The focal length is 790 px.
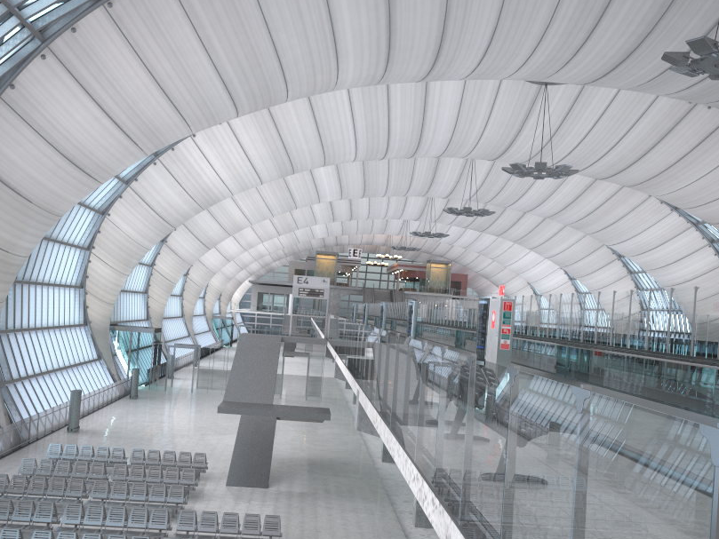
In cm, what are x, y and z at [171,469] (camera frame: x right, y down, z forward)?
(-596, 633, 2467)

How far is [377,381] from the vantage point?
10.5 m

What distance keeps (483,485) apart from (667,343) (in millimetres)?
12676

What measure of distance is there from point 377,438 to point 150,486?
17.4m

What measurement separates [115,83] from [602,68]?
63.1 feet

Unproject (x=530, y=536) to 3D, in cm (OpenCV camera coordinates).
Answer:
(74, 116, 338)

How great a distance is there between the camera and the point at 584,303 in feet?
67.5

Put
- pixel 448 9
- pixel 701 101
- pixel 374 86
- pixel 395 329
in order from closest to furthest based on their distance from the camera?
pixel 448 9, pixel 701 101, pixel 374 86, pixel 395 329

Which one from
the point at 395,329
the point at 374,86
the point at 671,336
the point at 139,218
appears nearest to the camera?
the point at 671,336

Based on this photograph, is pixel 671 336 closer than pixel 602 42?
Yes

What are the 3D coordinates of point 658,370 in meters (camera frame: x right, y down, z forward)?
(4.81, 1.64, 12.73)

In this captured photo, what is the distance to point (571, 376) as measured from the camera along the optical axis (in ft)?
54.9

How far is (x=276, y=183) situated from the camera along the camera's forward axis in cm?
6310

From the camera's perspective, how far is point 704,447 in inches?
79.4

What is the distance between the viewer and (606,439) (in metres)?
2.65

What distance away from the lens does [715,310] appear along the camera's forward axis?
14084 mm

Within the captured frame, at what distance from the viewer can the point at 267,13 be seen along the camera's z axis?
87.2 ft

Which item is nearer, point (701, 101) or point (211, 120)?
point (211, 120)

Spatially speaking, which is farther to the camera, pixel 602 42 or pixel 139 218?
pixel 139 218

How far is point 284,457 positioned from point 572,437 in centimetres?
3032

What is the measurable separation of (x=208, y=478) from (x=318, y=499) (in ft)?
14.4

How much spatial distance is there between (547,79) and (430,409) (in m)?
31.8

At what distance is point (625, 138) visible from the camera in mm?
46637
